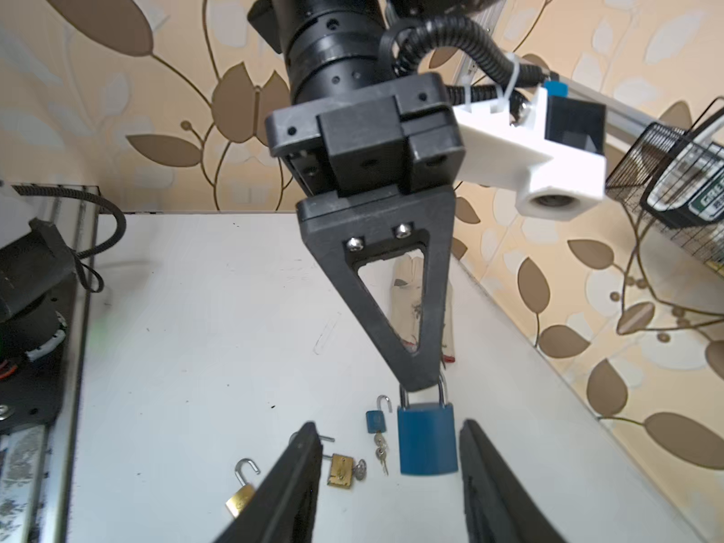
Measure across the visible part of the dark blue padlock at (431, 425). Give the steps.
Physical size ≈ 2.3 cm
Opposite edges: (398, 428), (454, 424)
Size in pixels = √((454 − 398)² + (428 − 424)²) = 56 px
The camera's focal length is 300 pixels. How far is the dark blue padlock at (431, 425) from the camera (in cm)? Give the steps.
Depth = focal length × physical size / size in pixels = 300 × 2.3 / 56 = 12.3 cm
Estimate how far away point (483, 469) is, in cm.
7.3
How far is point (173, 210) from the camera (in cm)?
63.9
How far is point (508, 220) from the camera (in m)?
0.716
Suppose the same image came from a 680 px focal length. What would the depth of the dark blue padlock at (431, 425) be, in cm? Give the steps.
Depth = focal length × physical size / size in pixels = 680 × 2.3 / 56 = 27.9 cm
